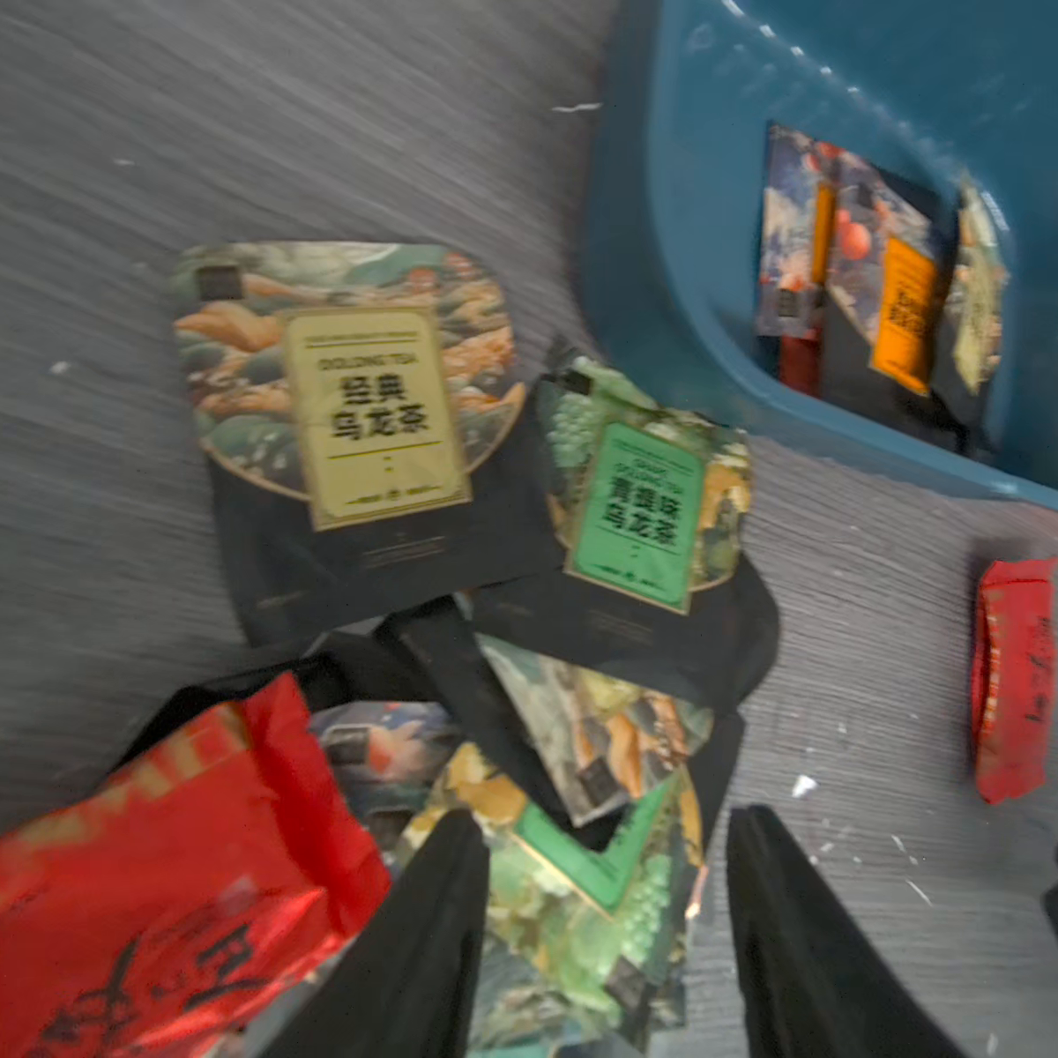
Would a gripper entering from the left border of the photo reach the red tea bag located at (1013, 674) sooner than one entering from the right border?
no
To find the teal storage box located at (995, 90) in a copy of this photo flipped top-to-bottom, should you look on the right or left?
right
